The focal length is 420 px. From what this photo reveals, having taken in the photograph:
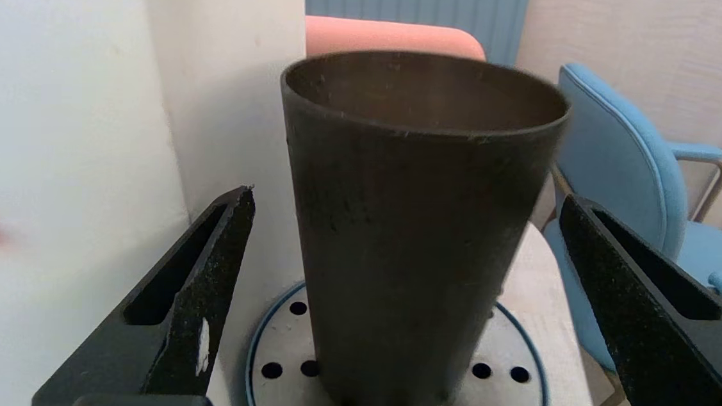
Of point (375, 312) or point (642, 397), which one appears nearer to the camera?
point (642, 397)

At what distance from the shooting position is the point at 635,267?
0.310 ft

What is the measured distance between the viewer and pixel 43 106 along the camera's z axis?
0.095 metres

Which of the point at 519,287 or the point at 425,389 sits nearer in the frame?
the point at 425,389

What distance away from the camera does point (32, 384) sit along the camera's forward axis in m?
0.125

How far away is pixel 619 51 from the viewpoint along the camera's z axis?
3.289 ft

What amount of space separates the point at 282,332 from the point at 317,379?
28 mm

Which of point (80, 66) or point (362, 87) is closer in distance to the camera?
point (80, 66)

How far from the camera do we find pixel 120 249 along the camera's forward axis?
4.74 inches

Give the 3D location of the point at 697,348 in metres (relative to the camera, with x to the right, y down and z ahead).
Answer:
(0.061, 0.026, 0.073)

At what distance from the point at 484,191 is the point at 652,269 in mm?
44

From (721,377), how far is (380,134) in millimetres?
76

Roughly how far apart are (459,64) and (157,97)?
97 millimetres

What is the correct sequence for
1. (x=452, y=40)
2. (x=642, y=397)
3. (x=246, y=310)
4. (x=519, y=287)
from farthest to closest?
(x=452, y=40) > (x=519, y=287) > (x=246, y=310) > (x=642, y=397)

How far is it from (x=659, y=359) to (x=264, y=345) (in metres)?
0.149

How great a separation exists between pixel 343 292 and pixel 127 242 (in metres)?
0.064

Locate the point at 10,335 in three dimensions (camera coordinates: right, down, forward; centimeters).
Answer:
(-9.7, 3.7, 11.6)

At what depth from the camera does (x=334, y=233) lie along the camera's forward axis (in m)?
0.118

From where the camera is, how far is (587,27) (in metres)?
0.992

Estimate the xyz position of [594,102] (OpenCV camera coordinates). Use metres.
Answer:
(0.385, -0.165, 0.683)

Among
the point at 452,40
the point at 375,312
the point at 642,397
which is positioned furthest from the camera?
the point at 452,40

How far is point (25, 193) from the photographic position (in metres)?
0.102

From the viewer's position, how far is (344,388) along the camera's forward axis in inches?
6.23
